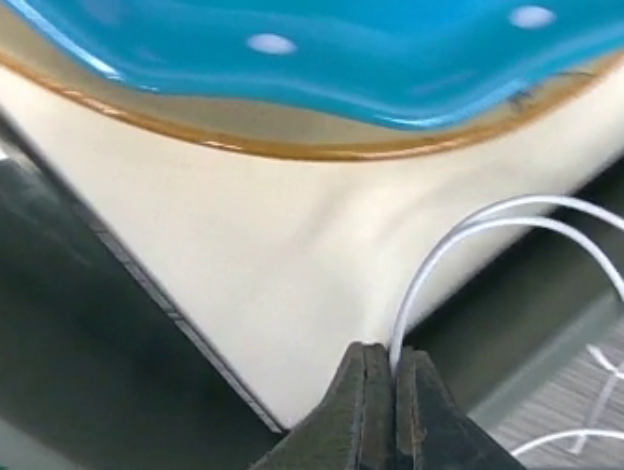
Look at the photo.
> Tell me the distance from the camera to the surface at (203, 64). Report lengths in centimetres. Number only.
12.3
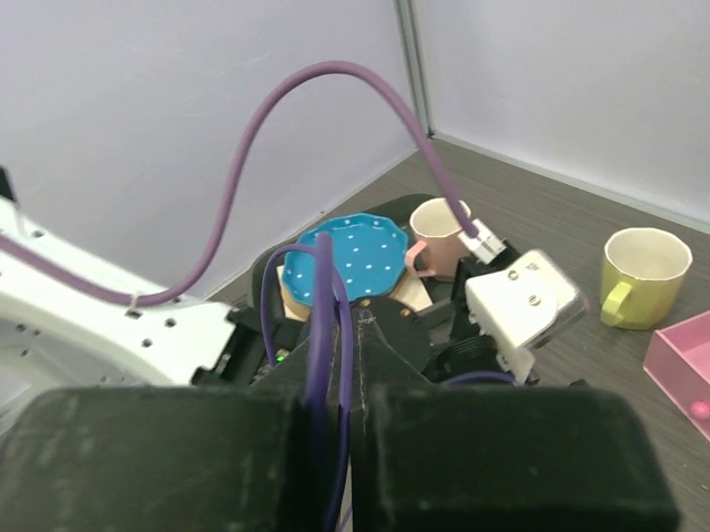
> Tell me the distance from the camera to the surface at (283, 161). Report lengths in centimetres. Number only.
82.8
